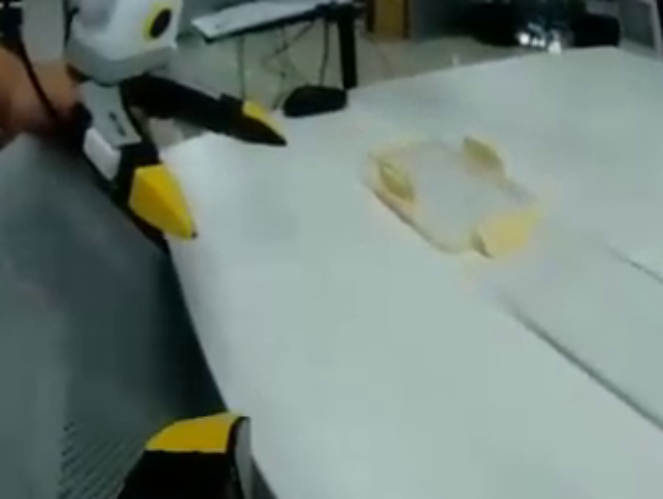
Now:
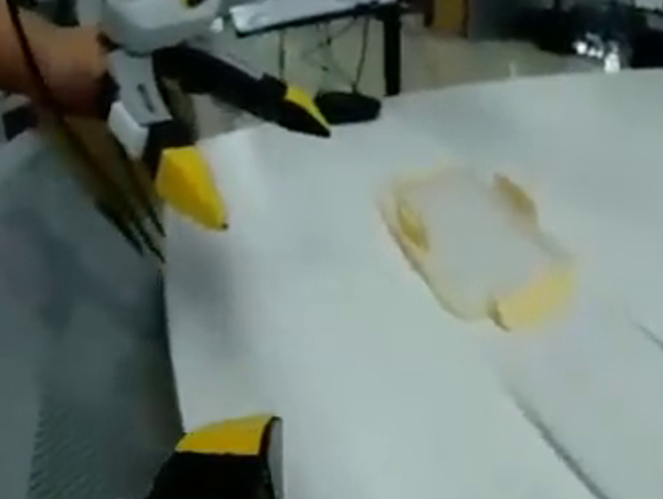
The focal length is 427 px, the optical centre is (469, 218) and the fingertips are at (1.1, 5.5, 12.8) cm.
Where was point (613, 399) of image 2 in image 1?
[598, 304]
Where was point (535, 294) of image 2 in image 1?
[514, 228]
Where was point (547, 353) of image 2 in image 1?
[530, 272]
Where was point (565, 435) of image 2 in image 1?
[560, 334]
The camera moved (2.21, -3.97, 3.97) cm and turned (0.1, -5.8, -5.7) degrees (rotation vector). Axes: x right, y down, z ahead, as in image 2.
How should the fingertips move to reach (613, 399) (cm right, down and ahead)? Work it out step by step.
In image 1: (598, 304)
Lens distortion: too large to triangulate
Estimated depth ≈ 22.5 cm
Right of the camera ≈ 8.5 cm
Down from the camera ≈ 10.7 cm
From the fingertips = (right, down, depth) - fingertips = (8.5, 10.7, 22.5) - (1.1, 5.5, 12.8) = (7.4, 5.2, 9.7) cm
Between the fingers? no
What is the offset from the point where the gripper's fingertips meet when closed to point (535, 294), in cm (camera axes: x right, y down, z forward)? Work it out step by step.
In image 1: (514, 228)
Lens distortion: small
Corrected for the turn = (514, 228) rotated by (-0.1, 5.8, 5.7) degrees = (557, 236)
Parallax in y = 236 - 294 = -58 px
Pixels from centre = 236 - 218 = 18 px
Depth = (focal length · move down - pixels from centre · move ahead) / parallax = (427 · (-3.97) - 18 · 3.97) / (-58) = (-1695.19 - 71.46) / (-58) = -1766.65 / (-58) = 30.5 cm
Right of the camera = (x - centre x) · depth / focal length = (535 - 469) · 30.5 / 427 = 4.7 cm
Down from the camera = (y - centre y) · depth / focal length = (294 - 218) · 30.5 / 427 = 5.4 cm
From the fingertips = (right, down, depth) - fingertips = (4.7, 5.4, 30.5) - (1.1, 5.5, 12.8) = (3.6, -0.1, 17.7) cm
Between the fingers? no
